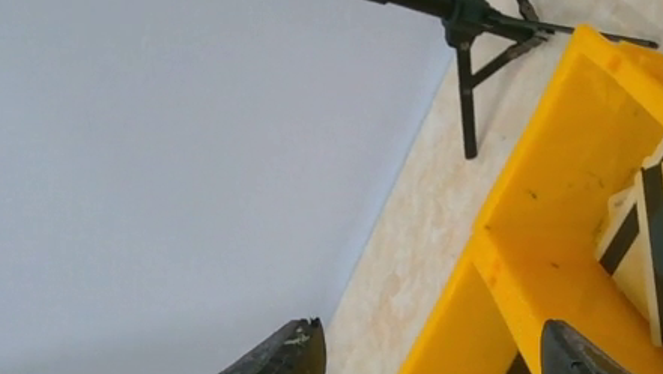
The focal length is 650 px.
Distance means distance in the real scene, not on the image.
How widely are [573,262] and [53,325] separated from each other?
1.951 ft

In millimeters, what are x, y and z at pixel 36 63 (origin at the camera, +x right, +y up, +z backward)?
(-219, 91, -546)

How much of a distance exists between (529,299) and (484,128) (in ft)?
0.746

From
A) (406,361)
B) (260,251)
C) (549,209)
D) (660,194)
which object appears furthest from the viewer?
(260,251)

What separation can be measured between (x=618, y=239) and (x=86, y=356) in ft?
2.114

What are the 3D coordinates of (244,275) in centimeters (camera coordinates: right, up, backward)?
(-9.2, -9.7, -72.7)

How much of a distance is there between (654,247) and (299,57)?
0.360 meters

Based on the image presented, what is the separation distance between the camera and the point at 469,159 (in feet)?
1.662

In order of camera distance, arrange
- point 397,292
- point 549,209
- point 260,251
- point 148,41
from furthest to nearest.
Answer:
point 260,251 > point 397,292 > point 148,41 > point 549,209

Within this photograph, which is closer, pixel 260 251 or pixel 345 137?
pixel 345 137

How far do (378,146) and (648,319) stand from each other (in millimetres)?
383

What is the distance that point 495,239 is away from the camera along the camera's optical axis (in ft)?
1.049

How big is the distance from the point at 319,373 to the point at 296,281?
608 millimetres

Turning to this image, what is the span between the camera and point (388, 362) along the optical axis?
59.7 cm

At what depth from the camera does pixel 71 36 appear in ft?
1.757

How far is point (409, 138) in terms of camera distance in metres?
0.636

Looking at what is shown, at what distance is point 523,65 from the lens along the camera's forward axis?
45.1 centimetres

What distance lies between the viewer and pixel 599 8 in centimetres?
38.5

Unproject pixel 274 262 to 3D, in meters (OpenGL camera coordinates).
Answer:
(-0.059, -0.082, -0.720)

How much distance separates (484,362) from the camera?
1.255 feet

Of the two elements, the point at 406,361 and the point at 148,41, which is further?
the point at 148,41

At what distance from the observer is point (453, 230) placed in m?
0.516
